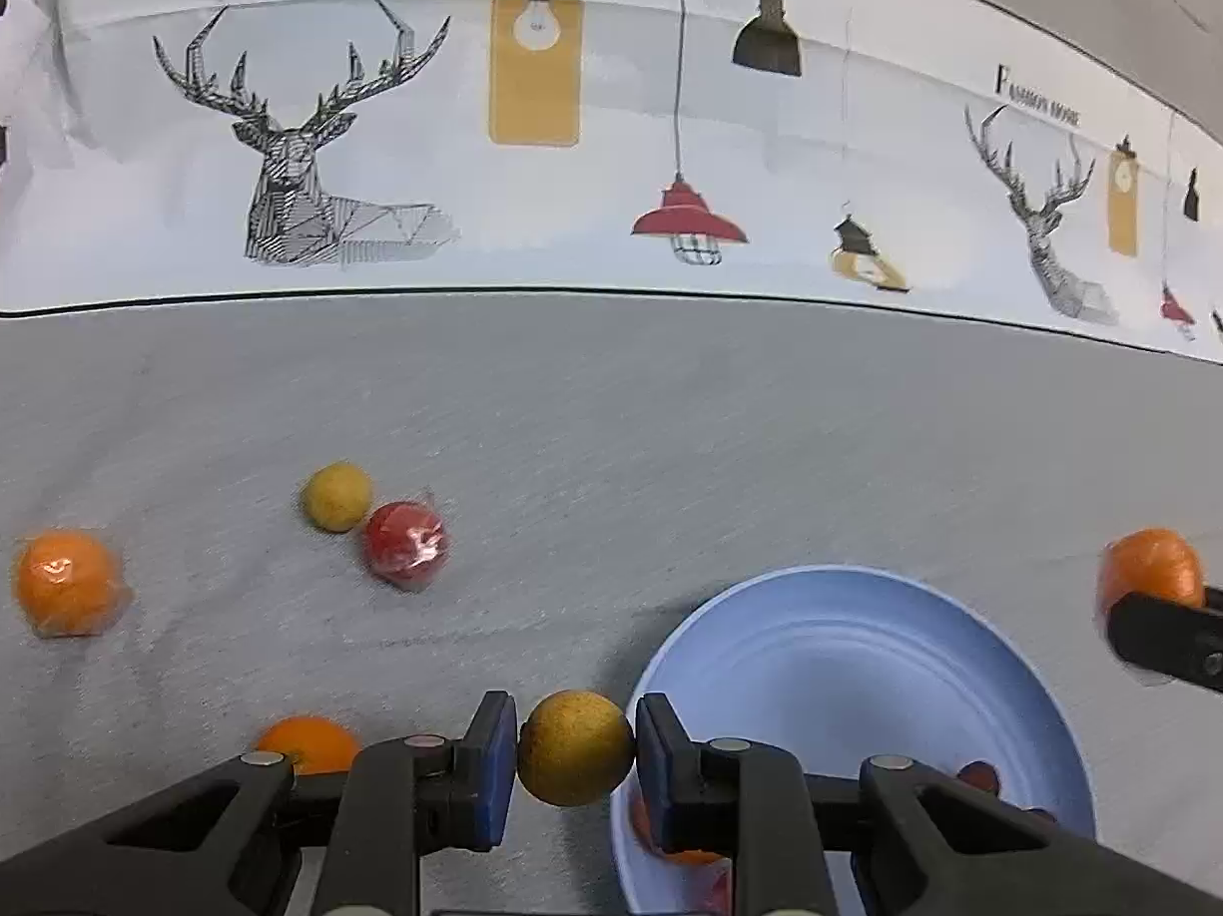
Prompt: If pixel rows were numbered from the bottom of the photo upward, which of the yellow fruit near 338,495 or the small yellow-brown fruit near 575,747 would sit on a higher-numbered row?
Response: the yellow fruit

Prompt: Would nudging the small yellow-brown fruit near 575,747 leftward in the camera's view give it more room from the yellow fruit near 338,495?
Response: no

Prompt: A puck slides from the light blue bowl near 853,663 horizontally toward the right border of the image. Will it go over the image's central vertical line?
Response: no

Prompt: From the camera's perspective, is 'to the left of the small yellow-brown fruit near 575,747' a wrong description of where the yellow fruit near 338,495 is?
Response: no

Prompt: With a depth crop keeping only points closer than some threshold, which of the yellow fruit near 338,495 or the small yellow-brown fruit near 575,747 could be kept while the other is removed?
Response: the small yellow-brown fruit

